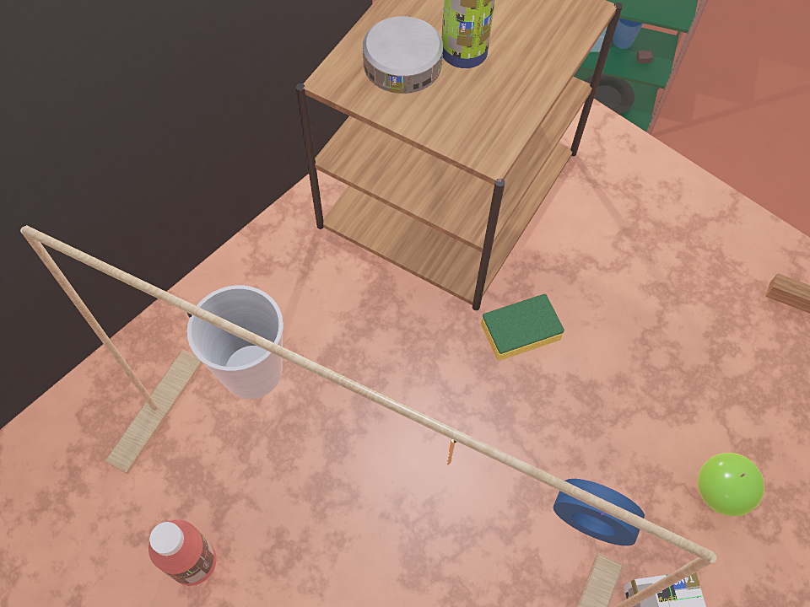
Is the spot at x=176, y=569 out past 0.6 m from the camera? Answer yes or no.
yes
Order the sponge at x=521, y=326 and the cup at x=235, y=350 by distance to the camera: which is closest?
the cup
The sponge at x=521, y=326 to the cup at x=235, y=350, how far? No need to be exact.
0.43 m
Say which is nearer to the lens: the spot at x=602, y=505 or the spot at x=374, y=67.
the spot at x=602, y=505
